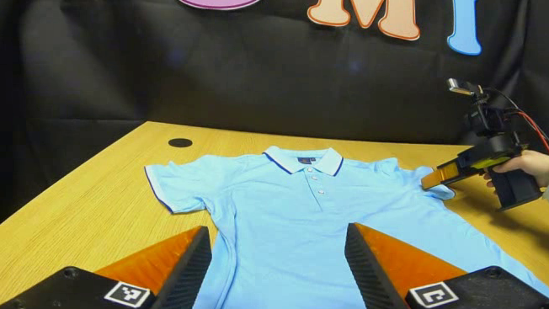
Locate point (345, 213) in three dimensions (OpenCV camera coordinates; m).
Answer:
(0.100, 0.098, 0.370)

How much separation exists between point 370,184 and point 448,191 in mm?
150

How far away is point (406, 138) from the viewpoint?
728mm

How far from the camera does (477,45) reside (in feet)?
1.964

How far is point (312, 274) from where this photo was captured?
252 millimetres

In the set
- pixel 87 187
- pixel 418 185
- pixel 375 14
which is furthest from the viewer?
pixel 375 14

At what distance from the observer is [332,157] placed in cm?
53.9

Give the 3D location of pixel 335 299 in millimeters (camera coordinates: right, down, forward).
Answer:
(55, 159, 218)

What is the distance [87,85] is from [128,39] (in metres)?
0.177

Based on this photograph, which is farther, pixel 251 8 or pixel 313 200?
pixel 251 8

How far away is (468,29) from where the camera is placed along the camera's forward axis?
578 mm

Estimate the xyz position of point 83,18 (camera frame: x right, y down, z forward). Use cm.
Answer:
(-51.0, -37.6, 48.6)

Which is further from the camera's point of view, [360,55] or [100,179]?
[360,55]

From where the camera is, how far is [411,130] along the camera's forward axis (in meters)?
0.717

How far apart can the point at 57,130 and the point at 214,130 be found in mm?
458

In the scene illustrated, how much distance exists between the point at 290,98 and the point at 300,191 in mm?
317

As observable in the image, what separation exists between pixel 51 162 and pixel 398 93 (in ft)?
3.336

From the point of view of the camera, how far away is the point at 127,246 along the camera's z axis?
25.4 centimetres

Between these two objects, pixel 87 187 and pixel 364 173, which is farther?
pixel 364 173

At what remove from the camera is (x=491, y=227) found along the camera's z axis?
0.320m

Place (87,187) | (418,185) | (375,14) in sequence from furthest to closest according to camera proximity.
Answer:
(375,14), (418,185), (87,187)

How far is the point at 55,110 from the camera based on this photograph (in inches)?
21.51

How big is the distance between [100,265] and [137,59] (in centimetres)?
55.2
